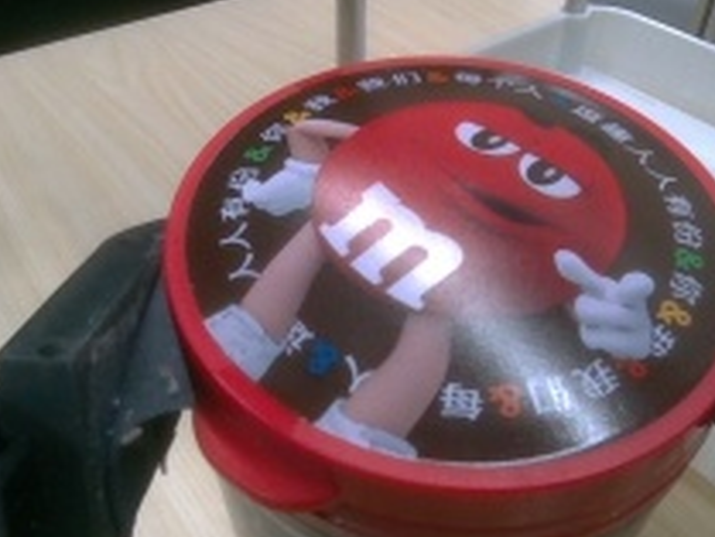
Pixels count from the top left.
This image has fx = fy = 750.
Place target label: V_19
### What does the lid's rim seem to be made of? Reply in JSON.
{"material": "plastic"}

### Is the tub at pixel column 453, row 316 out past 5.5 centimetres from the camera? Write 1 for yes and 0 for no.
1

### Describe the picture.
A round container with a red-rimmed lid showing a red cartoon candy character stands on a light wood-look surface, with a dark gripper part at the left and a white tray behind.

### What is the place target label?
V_19

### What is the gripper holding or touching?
The edge of a round red-rimmed container, it seems

